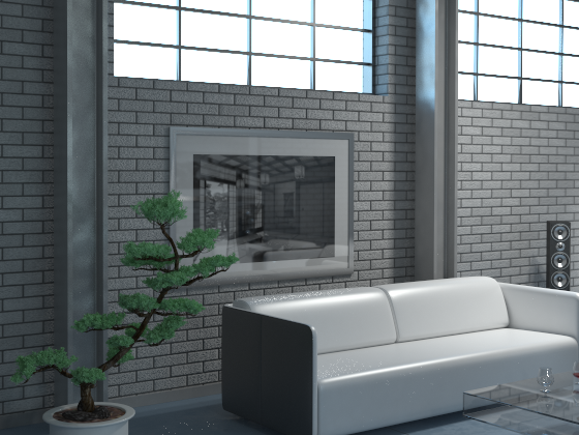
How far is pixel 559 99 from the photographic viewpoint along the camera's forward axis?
8226mm

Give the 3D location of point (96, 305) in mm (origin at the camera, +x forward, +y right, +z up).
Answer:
(5234, -1099, -497)

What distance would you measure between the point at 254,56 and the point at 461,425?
278 cm

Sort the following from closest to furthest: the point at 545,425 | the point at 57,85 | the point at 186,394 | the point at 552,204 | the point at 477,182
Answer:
the point at 545,425 < the point at 57,85 < the point at 186,394 < the point at 477,182 < the point at 552,204

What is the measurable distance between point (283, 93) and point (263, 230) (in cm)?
94

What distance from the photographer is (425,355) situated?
5322mm

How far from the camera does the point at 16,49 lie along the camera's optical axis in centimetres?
511

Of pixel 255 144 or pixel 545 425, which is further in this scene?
pixel 255 144

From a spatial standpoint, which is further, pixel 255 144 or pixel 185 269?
pixel 255 144

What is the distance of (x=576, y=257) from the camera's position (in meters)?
8.13

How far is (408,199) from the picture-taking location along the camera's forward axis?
272 inches

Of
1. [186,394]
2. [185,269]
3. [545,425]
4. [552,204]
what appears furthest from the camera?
[552,204]

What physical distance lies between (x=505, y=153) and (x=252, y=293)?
2665 millimetres

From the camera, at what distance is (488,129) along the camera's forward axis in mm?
7403

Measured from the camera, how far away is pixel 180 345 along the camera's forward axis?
582cm

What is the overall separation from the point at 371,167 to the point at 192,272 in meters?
2.64

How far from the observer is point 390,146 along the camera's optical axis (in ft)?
22.3

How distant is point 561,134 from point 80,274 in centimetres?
463

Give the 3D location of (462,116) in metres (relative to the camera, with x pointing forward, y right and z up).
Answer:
(7.22, 1.37, 0.80)

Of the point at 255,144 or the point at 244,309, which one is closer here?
the point at 244,309

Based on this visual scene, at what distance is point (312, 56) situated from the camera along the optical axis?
6569mm

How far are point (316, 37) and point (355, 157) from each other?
2.99ft

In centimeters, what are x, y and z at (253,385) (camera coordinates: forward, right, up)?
(512, -20, -93)
